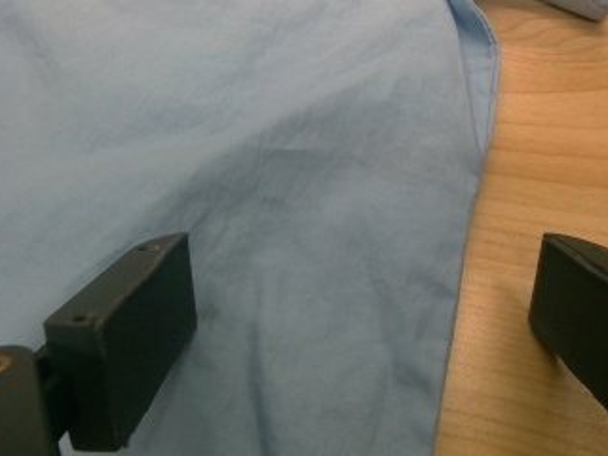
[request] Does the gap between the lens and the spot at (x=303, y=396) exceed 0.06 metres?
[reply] Yes.
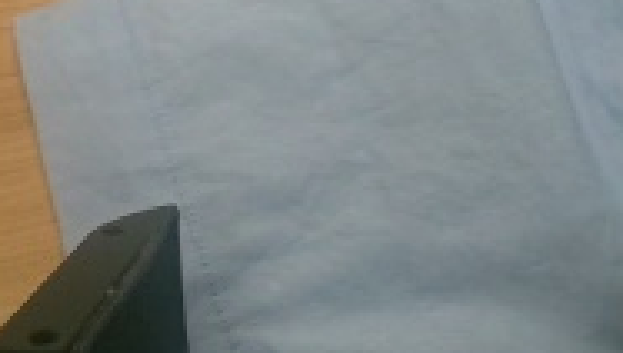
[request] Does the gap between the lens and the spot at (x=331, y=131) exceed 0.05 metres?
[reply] Yes.
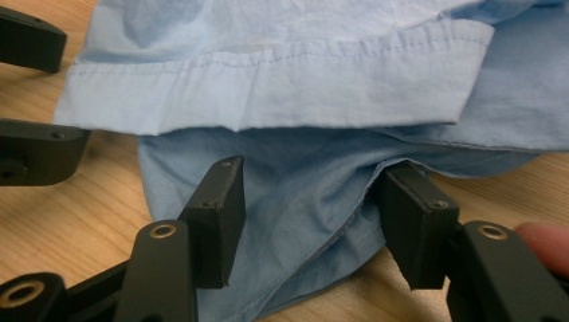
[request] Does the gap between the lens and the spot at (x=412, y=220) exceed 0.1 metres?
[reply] No.
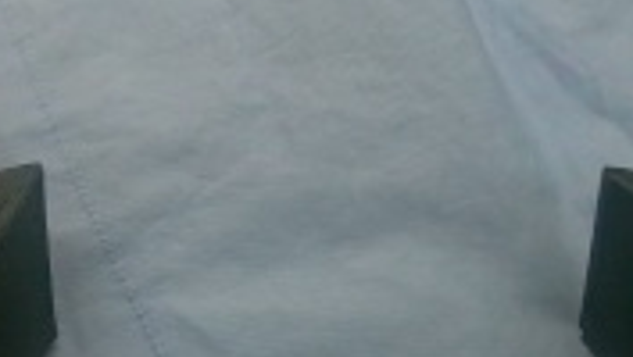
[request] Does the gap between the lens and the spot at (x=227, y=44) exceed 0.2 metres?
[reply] No.
